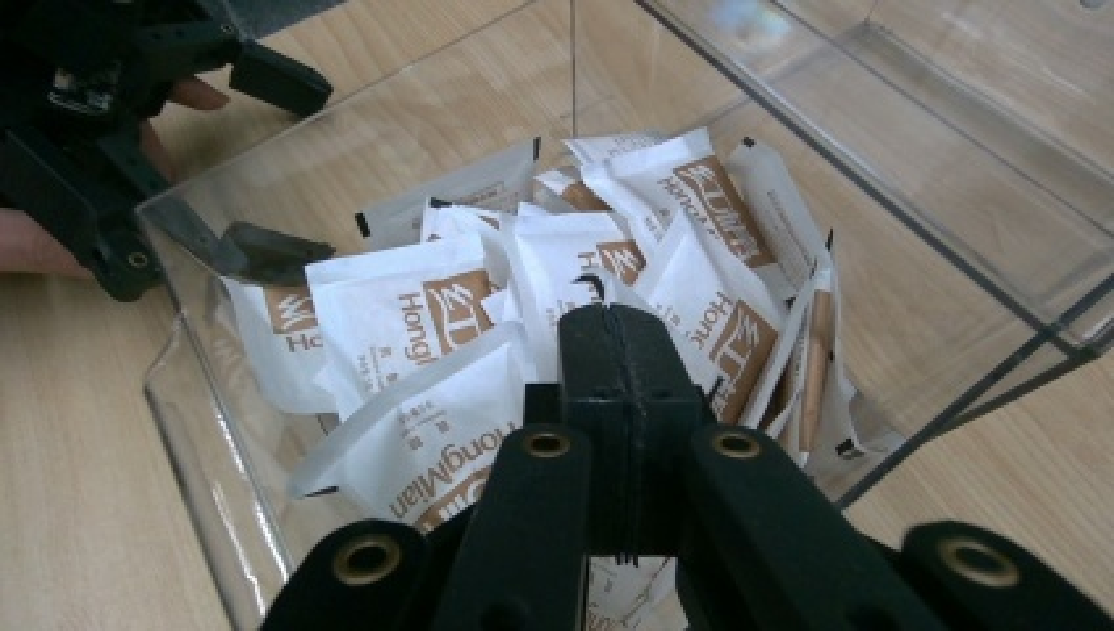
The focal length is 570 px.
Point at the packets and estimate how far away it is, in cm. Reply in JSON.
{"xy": [398, 308], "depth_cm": 15.7}
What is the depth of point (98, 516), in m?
0.20
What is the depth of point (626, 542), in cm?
8.3
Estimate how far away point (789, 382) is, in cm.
14.4
